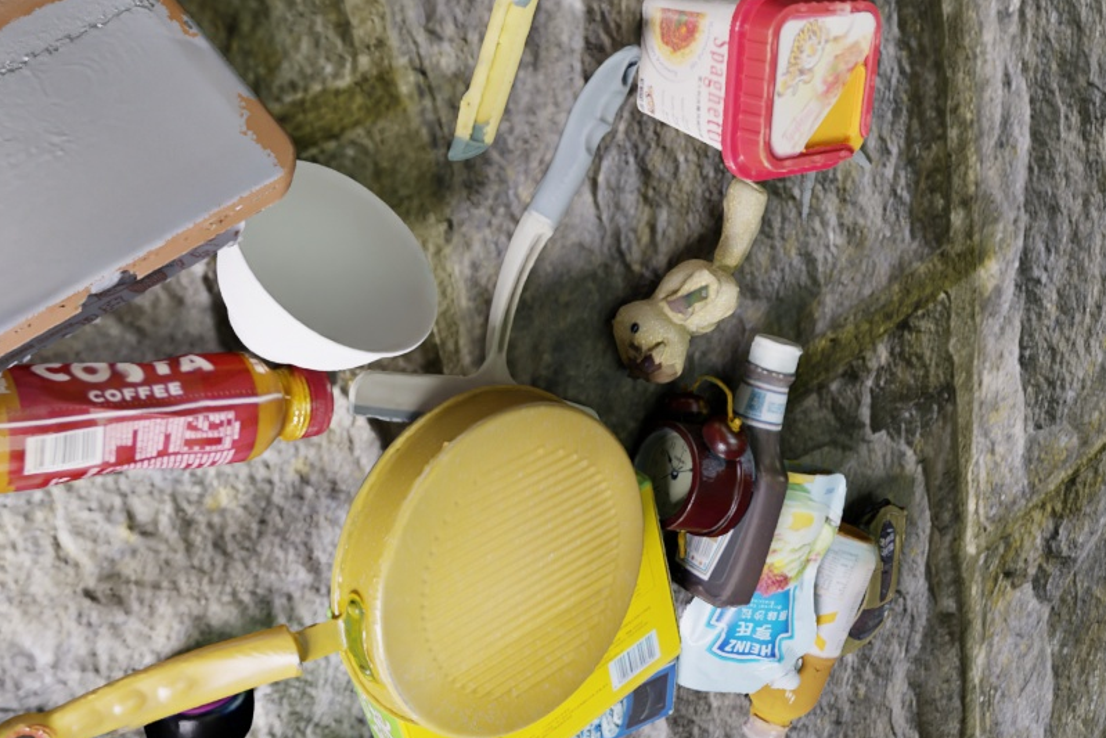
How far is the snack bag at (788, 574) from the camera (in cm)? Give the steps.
Opposite edges: (790, 472), (743, 694)
Physical span ≈ 17.7 cm
Span in the image = √((790 - 743)² + (694 - 472)²) = 227 px
Focal length ≈ 1270 px
Depth = focal length × physical span / span in the image = 1270 × 17.7 / 227 = 99.0 cm
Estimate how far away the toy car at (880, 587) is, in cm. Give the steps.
Opposite edges: (865, 510), (865, 644)
Physical span ≈ 11.9 cm
Span in the image = 644 - 510 = 134 px
Depth = focal length × physical span / span in the image = 1270 × 11.9 / 134 = 112.8 cm
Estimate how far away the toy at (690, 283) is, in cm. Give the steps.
Opposite edges: (767, 195), (620, 361)
Physical span ≈ 14.9 cm
Span in the image = √((767 - 620)² + (361 - 195)²) = 222 px
Depth = focal length × physical span / span in the image = 1270 × 14.9 / 222 = 85.2 cm
